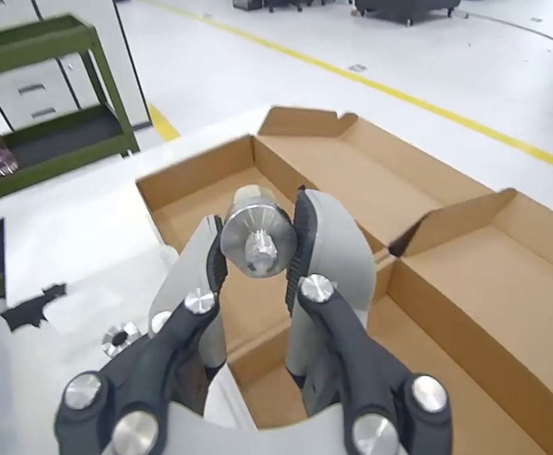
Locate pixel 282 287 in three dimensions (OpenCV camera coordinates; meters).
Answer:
(0.003, 0.077, 0.413)

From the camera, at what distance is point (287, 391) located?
0.33 meters

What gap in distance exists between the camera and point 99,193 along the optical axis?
0.58 m

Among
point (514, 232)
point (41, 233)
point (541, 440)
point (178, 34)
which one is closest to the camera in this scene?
point (541, 440)

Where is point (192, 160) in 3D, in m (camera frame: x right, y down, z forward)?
(-0.141, -0.107, 0.512)

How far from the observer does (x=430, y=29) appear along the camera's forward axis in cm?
286.2

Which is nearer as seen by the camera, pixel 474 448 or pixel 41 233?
pixel 474 448

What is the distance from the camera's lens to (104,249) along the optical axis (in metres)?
0.49

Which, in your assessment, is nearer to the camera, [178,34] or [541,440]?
[541,440]

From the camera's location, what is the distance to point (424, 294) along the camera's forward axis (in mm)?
341

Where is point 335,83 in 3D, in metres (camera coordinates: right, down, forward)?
(0.388, -0.995, 2.187)

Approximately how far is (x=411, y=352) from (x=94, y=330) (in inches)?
14.16

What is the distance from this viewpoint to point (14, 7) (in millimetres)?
1328

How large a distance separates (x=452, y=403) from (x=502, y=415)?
0.05m

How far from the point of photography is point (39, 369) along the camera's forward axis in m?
0.36

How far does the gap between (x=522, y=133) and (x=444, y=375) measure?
1.82 metres

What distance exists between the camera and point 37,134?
3.557ft

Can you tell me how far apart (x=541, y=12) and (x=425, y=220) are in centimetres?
434.8

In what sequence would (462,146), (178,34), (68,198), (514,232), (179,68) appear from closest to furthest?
(514,232) → (68,198) → (462,146) → (179,68) → (178,34)

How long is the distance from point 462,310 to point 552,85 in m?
2.52

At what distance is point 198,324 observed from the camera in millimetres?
84

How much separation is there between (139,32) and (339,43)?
2284mm

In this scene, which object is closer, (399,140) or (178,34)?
(399,140)
